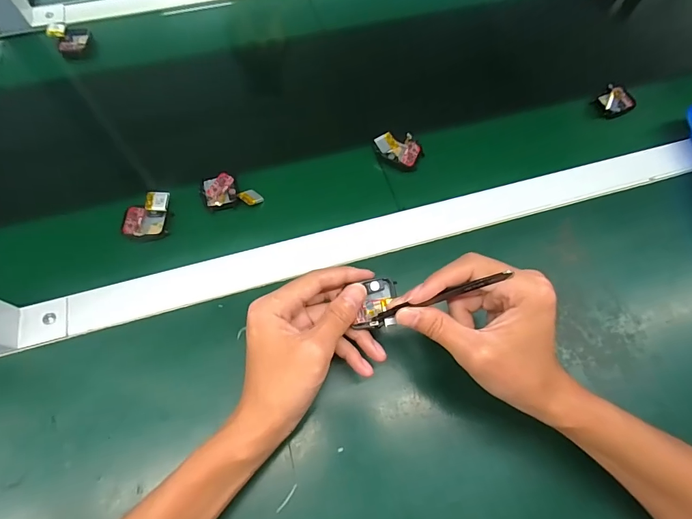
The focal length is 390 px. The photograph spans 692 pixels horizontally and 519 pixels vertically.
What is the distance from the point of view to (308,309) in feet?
1.028

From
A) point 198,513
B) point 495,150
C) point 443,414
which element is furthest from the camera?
point 495,150

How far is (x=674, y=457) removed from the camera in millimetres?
264

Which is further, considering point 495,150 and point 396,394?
point 495,150

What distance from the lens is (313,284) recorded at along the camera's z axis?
11.50 inches

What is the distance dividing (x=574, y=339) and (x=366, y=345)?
20.2 cm

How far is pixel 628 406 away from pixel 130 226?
1.622ft

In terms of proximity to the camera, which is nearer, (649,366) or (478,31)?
(649,366)

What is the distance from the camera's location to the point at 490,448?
0.323 meters

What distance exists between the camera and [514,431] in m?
0.327

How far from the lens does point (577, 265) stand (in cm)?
38.6

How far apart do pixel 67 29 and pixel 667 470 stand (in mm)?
763

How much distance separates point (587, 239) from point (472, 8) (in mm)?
424

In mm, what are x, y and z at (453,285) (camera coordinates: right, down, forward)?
(74, 18, 265)

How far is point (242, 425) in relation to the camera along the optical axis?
26.0 cm

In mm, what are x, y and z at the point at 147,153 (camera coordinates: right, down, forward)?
(-418, -221, 811)

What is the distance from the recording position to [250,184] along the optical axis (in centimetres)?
42.4

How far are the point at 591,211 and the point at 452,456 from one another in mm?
292

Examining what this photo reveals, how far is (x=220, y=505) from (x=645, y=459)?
288mm

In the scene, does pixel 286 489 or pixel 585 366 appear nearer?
pixel 286 489

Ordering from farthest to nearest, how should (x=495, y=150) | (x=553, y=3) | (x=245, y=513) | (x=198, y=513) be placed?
(x=553, y=3)
(x=495, y=150)
(x=245, y=513)
(x=198, y=513)

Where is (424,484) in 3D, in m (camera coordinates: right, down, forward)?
(0.063, 0.179, 0.307)

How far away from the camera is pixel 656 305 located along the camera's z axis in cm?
37.7
